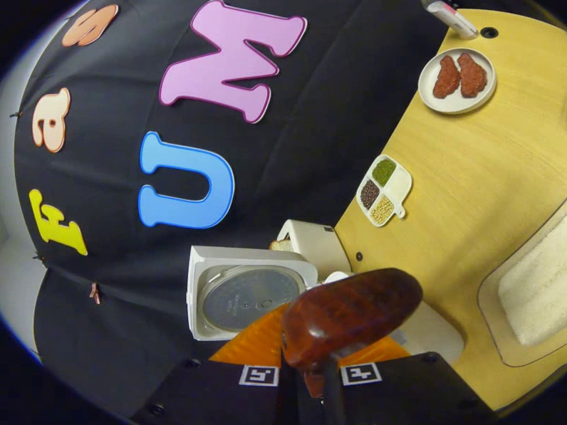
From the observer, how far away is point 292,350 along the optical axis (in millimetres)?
77

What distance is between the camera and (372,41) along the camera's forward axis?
0.407 metres

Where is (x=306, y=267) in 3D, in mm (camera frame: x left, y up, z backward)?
(-37, -104, -369)

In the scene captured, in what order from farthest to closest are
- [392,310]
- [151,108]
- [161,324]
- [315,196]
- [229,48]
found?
[161,324]
[315,196]
[151,108]
[229,48]
[392,310]

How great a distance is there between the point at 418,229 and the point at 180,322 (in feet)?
3.861

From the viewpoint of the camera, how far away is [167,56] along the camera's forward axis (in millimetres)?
396

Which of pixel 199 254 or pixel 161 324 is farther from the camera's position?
pixel 161 324

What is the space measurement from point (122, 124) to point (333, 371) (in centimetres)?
73.4

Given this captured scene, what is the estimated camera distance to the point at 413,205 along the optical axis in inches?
16.69

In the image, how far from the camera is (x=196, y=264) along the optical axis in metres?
0.290

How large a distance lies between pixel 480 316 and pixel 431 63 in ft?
1.989

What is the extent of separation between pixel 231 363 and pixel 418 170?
499 millimetres

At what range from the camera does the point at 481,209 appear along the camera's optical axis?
26.9cm

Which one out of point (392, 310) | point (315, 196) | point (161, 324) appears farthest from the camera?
point (161, 324)

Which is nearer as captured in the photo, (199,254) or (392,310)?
(392,310)

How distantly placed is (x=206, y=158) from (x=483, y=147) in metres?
0.634

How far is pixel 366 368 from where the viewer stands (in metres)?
0.061

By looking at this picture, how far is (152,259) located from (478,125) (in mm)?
1073

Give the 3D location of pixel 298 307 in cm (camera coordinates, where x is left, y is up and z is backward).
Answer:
(-0.5, -4.3, -8.4)

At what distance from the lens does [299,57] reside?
44.0 cm

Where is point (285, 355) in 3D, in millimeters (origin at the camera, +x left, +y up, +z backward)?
(1, -70, -80)

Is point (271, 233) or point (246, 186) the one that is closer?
point (246, 186)

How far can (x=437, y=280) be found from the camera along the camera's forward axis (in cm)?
33.0
